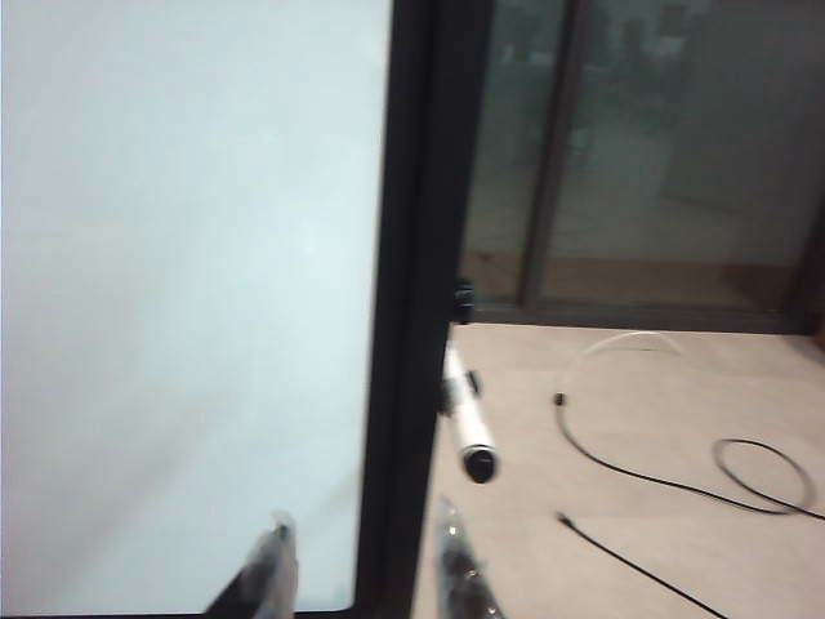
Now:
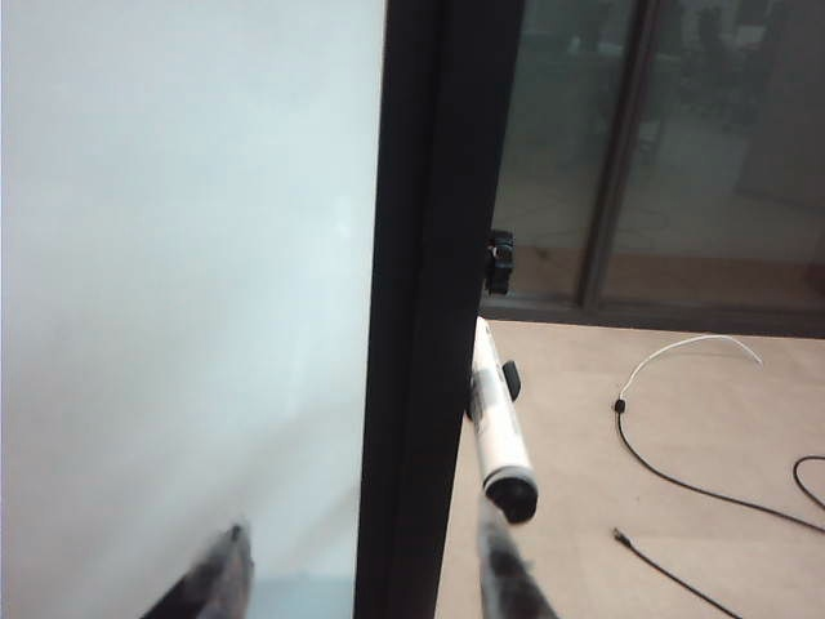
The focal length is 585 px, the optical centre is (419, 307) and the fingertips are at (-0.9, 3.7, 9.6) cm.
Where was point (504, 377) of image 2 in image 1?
[471, 382]
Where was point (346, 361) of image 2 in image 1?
[349, 375]
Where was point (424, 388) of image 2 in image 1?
[410, 394]
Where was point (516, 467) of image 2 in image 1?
[483, 446]
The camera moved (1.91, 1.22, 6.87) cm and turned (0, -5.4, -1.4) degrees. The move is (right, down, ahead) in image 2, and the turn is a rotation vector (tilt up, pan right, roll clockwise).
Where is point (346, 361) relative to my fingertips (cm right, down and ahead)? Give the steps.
Same point in image 1: (349, 375)
Lens distortion: small
With the camera's turn undone = (349, 375) rotated by (0, 5.4, 1.4) degrees = (403, 373)
Disparity in x = 403 - 346 = 57 px
Pixels from centre = 403 - 419 = -16 px
Depth = (focal length · move right - pixels from centre · move ahead) / disparity = (585 · 1.91 - (-16) · 6.87) / 57 = (1117.35 - (-109.92)) / 57 = 1227.27 / 57 = 21.5 cm
Right of the camera = (x - centre x) · depth / focal length = (346 - 419) · 21.5 / 585 = -2.7 cm
Down from the camera = (y - centre y) · depth / focal length = (361 - 307) · 21.5 / 585 = 2.0 cm
Offset = (right, down, depth) - fingertips = (-2.7, 2.0, 21.5) - (-0.9, 3.7, 9.6) = (-1.8, -1.7, 11.9) cm
If I closed now, would that point be between the fingertips? no
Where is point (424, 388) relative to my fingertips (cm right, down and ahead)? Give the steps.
Same point in image 1: (410, 394)
Lens distortion: small
With the camera's turn undone = (410, 394) rotated by (0, 5.4, 1.4) degrees = (463, 395)
Disparity in x = 463 - 424 = 39 px
Pixels from centre = 463 - 419 = 44 px
Depth = (focal length · move right - pixels from centre · move ahead) / disparity = (585 · 1.91 - 44 · 6.87) / 39 = (1117.35 - 302.28) / 39 = 815.07 / 39 = 20.9 cm
Right of the camera = (x - centre x) · depth / focal length = (424 - 419) · 20.9 / 585 = 0.2 cm
Down from the camera = (y - centre y) · depth / focal length = (388 - 307) · 20.9 / 585 = 2.9 cm
Offset = (right, down, depth) - fingertips = (0.2, 2.9, 20.9) - (-0.9, 3.7, 9.6) = (1.1, -0.8, 11.3) cm
If I closed now, would that point be between the fingertips? no
